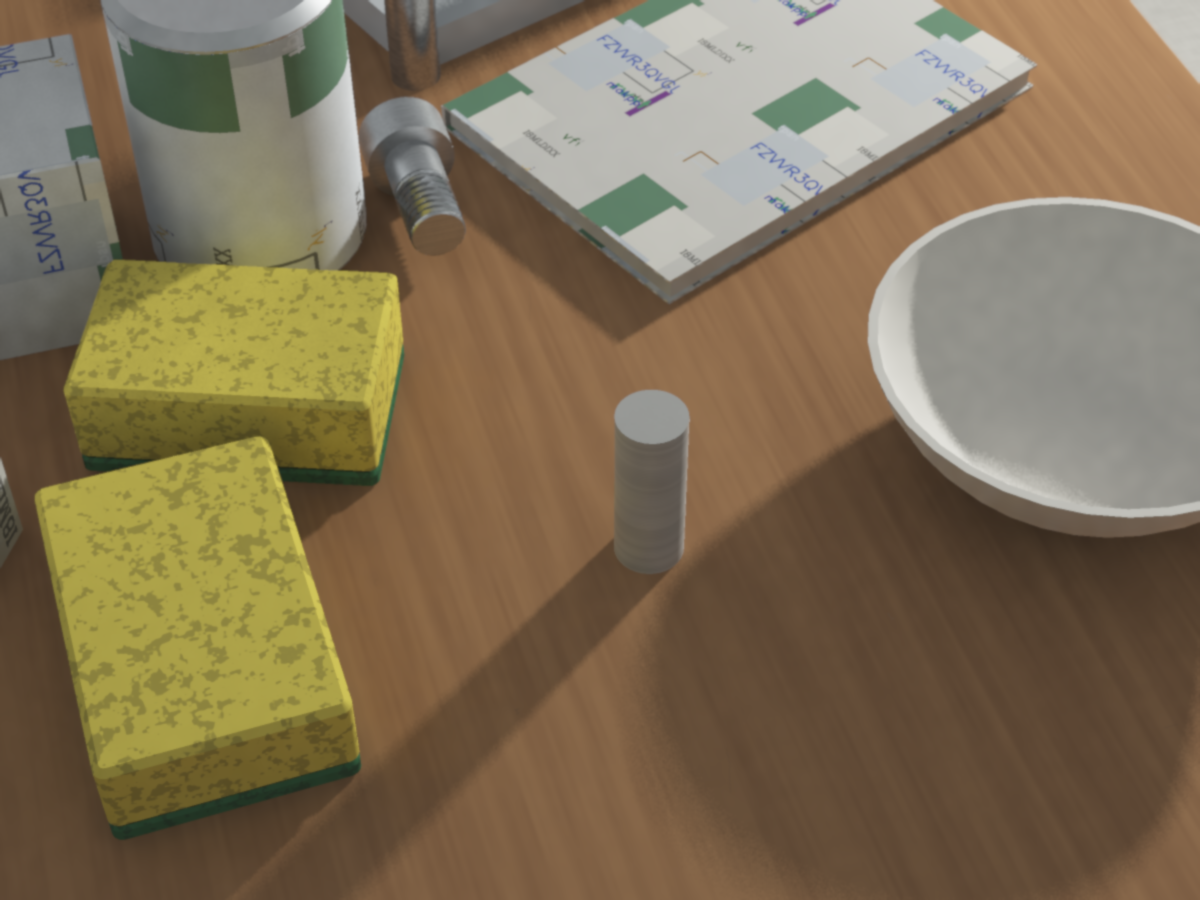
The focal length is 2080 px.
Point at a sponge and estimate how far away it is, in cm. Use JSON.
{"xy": [195, 638], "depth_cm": 56.6}
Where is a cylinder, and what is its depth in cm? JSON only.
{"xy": [650, 480], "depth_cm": 59.1}
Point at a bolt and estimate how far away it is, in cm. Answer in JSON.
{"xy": [414, 170], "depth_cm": 71.1}
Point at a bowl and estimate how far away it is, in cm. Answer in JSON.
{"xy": [1052, 361], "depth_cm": 67.7}
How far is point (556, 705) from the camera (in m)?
0.589
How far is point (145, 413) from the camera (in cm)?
62.8
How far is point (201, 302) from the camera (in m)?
0.649
